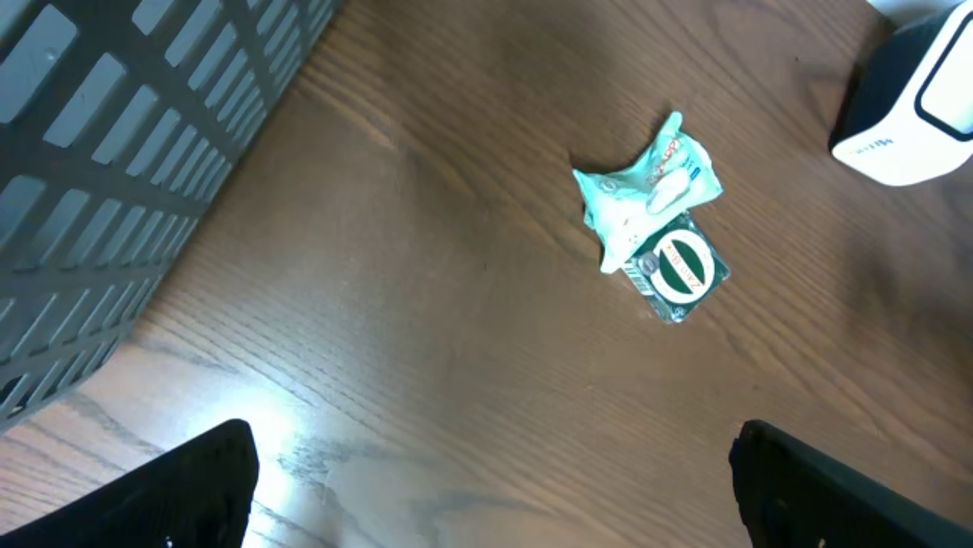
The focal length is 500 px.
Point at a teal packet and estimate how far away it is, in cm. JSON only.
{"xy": [677, 268], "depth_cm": 37.5}
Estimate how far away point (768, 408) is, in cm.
42.3
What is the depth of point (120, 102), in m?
0.157
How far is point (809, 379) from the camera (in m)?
0.434
